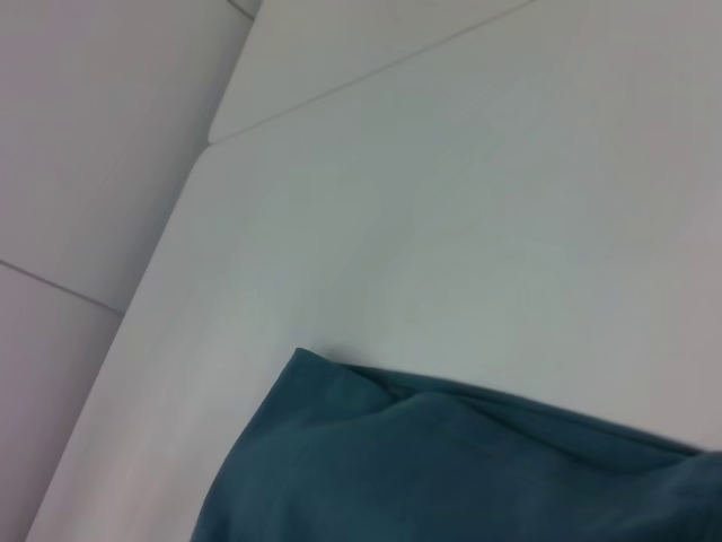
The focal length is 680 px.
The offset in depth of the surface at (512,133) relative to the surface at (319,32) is -29.1 cm.
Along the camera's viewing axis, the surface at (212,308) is 58.1 cm out.
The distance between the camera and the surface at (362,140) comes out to 51.0 cm.
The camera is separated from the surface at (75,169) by 74.5 cm.
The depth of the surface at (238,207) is 63.5 cm.
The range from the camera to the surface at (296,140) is 60.2 cm.
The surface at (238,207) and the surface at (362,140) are 17.5 cm apart.
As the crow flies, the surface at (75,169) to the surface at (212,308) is 28.5 cm.
